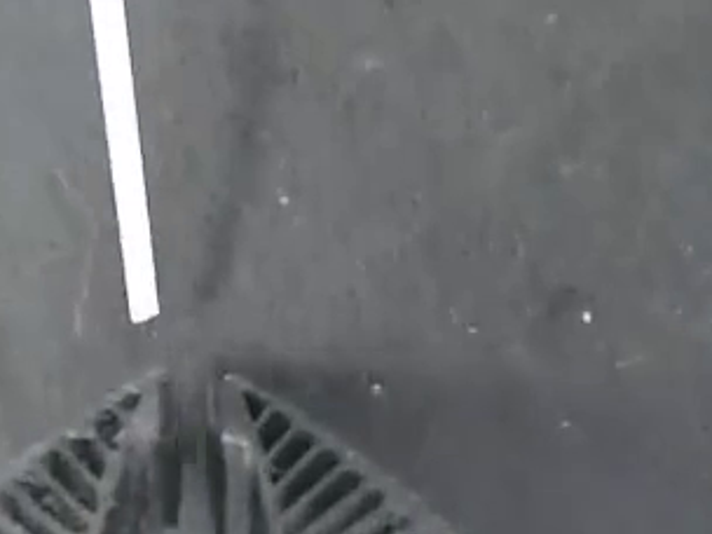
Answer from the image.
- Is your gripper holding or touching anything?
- I don't see anything held in the gripper.
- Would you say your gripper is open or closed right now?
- The gripper looks closed, or nearly so, with its fingertips close together.
- From this vantage point, how far off is the spot at column 441, row 146? (Unit: mm) Reply in plain English.
- The camera is separated from the spot at column 441, row 146 by 125 millimetres.
- depth of the white dip tube located at column 111, row 22
(Unit: mm) Reply in plain English.
- The white dip tube located at column 111, row 22 lies at roughly 124 millimetres from the camera.
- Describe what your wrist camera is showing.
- I see a dark grey, speckled surface with a straight white strip lying on it, and two dark ribbed gripper fingers at the bottom of the view.
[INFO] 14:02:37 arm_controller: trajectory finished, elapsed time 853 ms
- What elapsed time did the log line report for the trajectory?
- The log line reported an elapsed time of 853 ms.
- what is distance of the spot at column 532, row 211 to the camera
(Unit: mm) Reply in plain English.
- The z-distance from the camera to the spot at column 532, row 211 is 126 millimetres.
